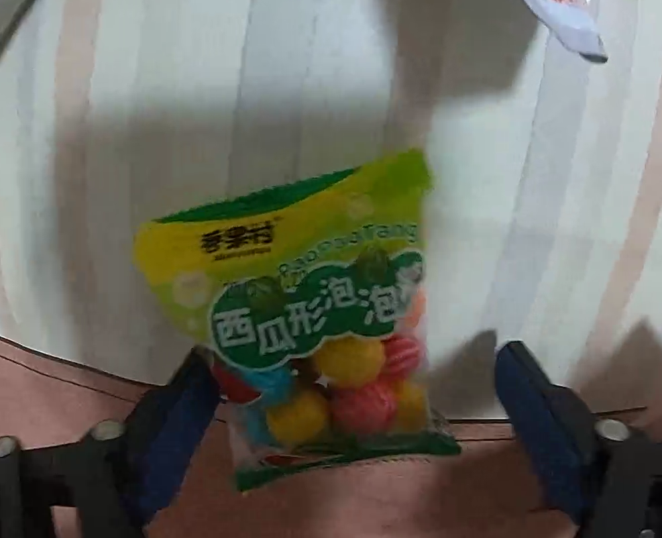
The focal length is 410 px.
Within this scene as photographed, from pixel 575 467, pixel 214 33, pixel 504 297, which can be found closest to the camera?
pixel 575 467

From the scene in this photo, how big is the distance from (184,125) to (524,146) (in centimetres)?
9.1

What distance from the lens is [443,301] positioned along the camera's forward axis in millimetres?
120

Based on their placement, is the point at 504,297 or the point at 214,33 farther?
the point at 504,297

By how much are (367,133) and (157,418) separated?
8.5 cm

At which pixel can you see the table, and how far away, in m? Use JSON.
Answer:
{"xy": [221, 46], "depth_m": 0.088}

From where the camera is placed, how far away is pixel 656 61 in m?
0.080

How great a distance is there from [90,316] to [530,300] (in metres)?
0.149

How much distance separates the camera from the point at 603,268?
11.3 centimetres

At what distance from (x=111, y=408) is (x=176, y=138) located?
0.371ft

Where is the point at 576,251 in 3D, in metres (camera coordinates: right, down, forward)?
(0.076, -0.004, 0.111)

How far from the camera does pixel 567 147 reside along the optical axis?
0.096m

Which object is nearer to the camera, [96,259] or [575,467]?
[575,467]

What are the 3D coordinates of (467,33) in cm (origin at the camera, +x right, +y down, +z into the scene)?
(3.4, -5.9, 8.6)

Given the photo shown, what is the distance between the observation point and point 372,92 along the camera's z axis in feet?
0.308

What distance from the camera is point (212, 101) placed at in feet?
0.309

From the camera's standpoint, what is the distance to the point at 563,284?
0.381 feet

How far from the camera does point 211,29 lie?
8.6cm
